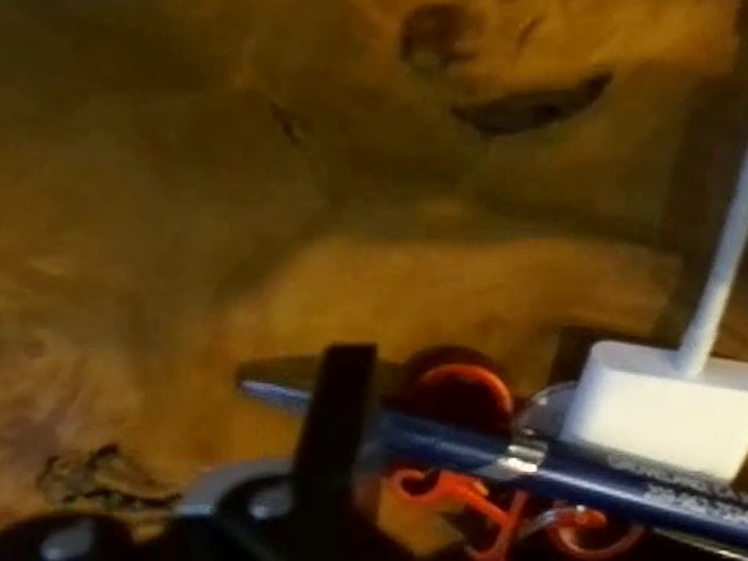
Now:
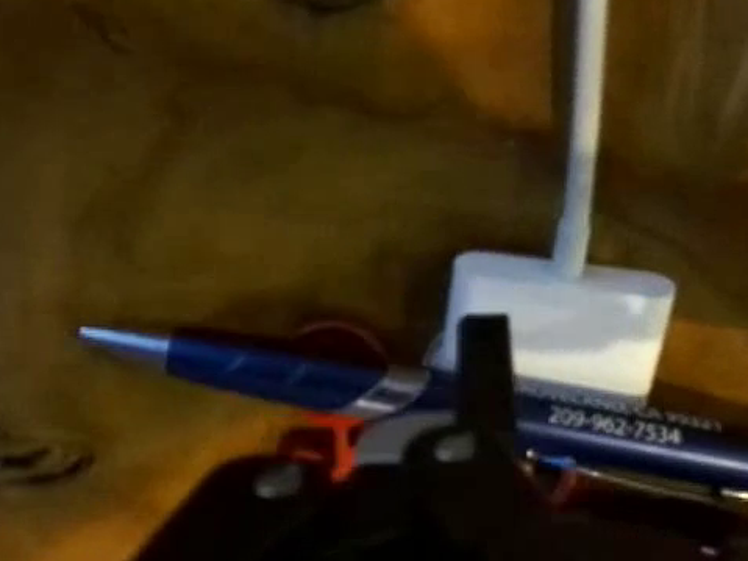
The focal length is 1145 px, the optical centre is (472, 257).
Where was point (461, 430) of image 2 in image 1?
on the gripper
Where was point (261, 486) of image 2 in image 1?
on the gripper
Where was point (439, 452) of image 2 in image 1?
on the gripper
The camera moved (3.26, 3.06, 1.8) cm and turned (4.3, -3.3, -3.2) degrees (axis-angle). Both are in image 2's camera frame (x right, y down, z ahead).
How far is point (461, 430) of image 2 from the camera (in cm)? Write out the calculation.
In image 1: it moves with the camera, so can't triangulate
Depth: about 12.7 cm
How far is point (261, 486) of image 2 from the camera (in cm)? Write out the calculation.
In image 1: it moves with the camera, so can't triangulate
Depth: about 11.5 cm
